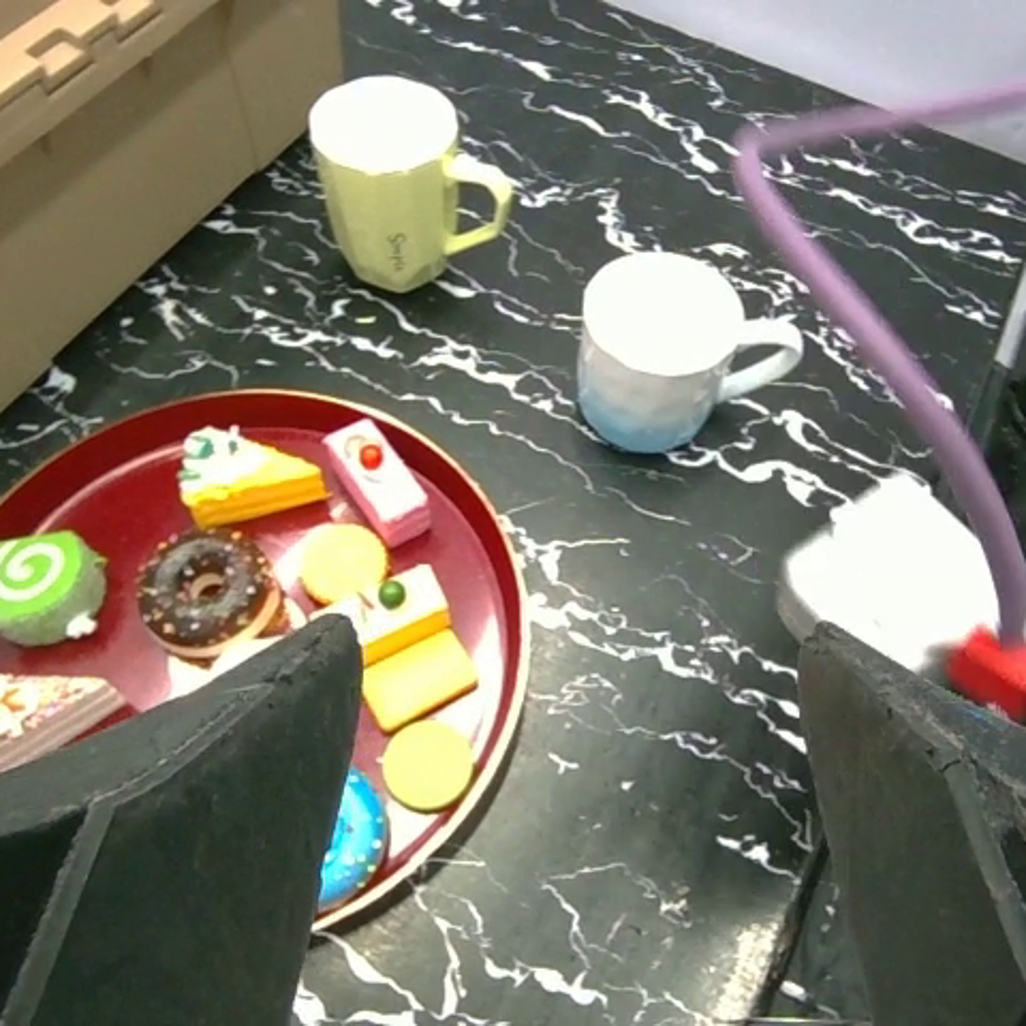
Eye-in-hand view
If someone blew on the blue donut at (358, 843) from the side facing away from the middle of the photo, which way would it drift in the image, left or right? right
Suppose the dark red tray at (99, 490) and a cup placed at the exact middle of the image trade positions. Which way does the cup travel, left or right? left
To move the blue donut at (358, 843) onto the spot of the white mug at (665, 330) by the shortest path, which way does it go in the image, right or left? right
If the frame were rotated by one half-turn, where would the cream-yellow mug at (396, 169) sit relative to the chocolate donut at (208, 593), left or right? left
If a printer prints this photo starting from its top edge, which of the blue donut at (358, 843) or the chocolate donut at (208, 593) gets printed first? the chocolate donut
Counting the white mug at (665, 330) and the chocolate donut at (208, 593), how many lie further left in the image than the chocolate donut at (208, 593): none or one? none
